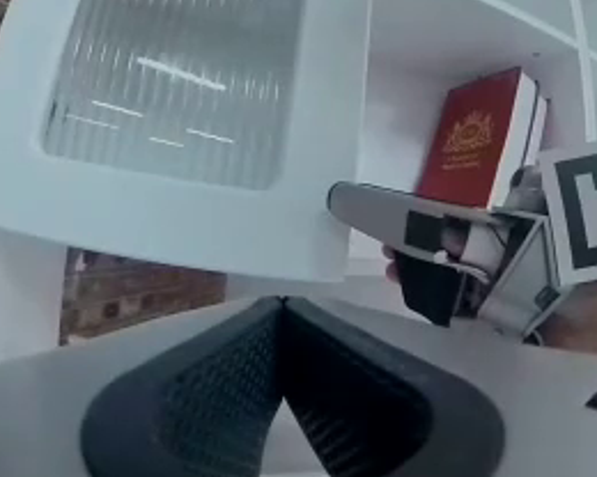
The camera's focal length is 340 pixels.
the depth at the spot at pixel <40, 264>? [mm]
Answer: roughly 363 mm
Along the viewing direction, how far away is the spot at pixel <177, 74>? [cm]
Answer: roughly 23.5 cm
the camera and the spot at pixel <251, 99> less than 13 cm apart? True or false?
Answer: false
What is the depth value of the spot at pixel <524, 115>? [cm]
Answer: roughly 42.3 cm
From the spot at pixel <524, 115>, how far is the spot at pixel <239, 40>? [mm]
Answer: roughly 417 mm
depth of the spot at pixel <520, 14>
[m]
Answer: roughly 0.338 m
